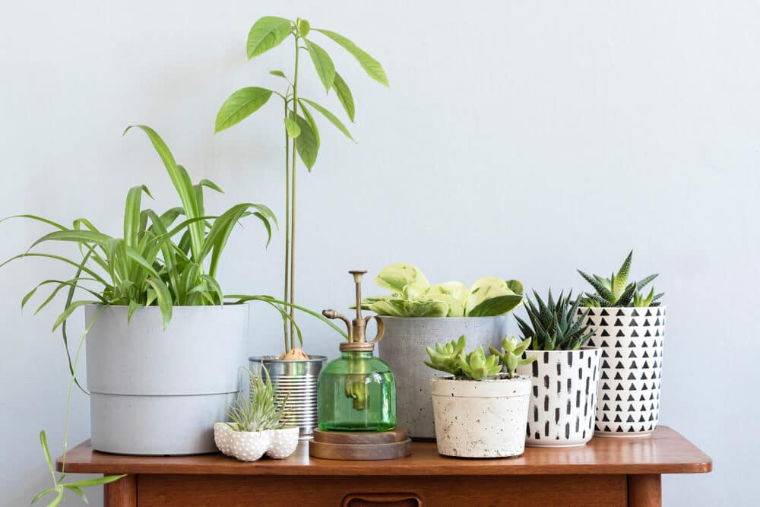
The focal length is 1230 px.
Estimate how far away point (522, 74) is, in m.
1.588
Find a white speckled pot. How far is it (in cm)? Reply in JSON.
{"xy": [480, 416], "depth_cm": 128.2}
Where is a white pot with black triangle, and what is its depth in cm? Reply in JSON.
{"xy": [628, 369], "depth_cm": 141.7}
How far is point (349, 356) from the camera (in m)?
1.334
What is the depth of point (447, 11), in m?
1.597
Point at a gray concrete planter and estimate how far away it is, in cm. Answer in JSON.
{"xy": [163, 376], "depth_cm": 129.8}
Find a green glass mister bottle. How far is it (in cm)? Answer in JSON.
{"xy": [356, 378], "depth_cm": 131.6}
